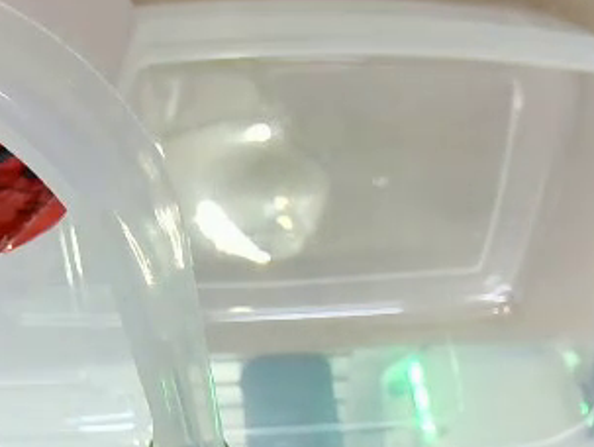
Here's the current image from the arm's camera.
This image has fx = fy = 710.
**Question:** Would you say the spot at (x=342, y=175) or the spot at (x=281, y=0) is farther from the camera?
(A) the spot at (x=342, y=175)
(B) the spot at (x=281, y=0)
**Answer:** A

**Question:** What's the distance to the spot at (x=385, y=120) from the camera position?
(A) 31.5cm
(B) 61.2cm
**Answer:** A

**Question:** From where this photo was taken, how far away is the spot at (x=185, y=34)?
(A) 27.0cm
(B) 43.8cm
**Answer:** A

